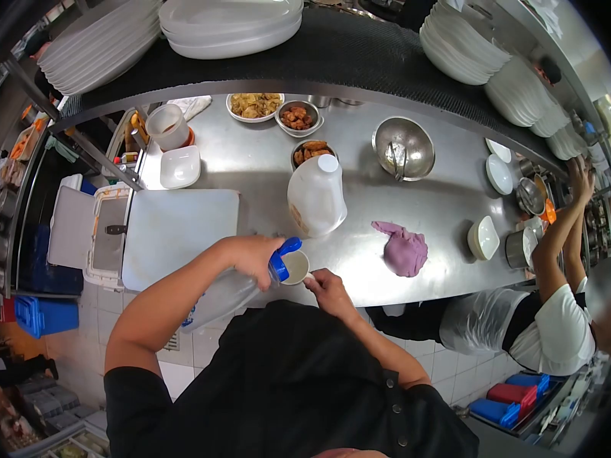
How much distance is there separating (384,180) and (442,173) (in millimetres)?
311

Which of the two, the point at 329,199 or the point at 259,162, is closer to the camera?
the point at 329,199

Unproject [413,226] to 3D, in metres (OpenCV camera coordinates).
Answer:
(0.395, -0.009, 0.798)

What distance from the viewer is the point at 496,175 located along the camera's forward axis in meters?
0.917

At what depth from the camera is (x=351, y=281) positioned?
2.402 ft

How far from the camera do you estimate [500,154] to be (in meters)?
0.979

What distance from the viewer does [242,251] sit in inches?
14.59

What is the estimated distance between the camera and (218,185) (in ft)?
2.434

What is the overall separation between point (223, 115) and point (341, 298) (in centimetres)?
79.9

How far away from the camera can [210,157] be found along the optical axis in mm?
804

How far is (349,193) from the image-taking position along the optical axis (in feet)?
2.639

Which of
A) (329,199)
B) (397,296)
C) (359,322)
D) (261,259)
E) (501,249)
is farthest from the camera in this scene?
(501,249)

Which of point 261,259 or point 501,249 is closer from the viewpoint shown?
point 261,259

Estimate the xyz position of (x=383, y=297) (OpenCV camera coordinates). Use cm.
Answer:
(25.9, 22.6, 72.4)

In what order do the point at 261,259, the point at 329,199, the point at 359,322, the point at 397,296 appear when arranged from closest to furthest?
the point at 261,259
the point at 359,322
the point at 329,199
the point at 397,296

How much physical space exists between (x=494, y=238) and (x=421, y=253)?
418mm

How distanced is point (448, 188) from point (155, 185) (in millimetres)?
1163

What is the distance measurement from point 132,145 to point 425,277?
62.23 inches

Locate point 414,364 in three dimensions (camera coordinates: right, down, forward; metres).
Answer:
(0.240, 0.289, 0.402)

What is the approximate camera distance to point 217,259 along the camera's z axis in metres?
0.353

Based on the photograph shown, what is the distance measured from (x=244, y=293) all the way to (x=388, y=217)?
1.885 feet

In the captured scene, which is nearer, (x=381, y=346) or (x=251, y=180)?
(x=381, y=346)

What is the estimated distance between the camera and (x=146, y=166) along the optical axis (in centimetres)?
74.5
